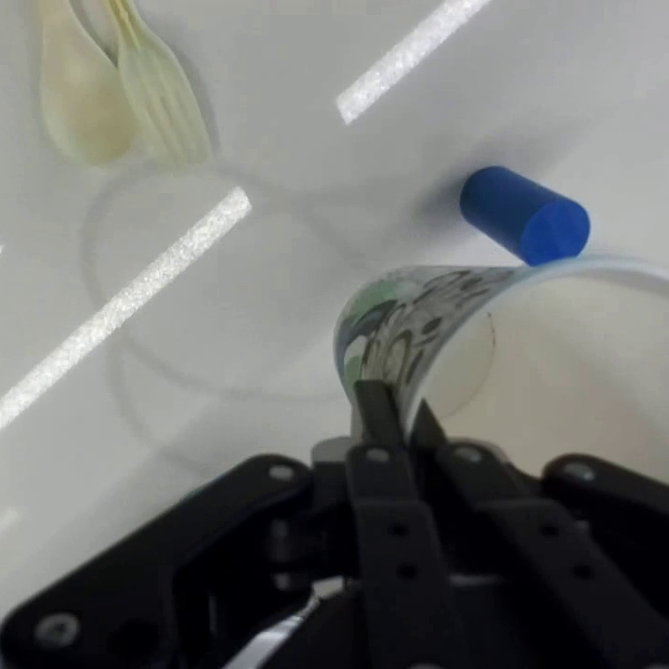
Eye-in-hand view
Q1. Guess how far the cup at (570, 356) is from the lens. Spell it out.
A1. twenty centimetres

Q2. What distance separates the blue cylinder at (519, 212) from the camera? Spell it out.
A2. twenty-seven centimetres

Q3. What's the actual width across the blue cylinder at (519, 212)? Spell it out.
A3. three centimetres

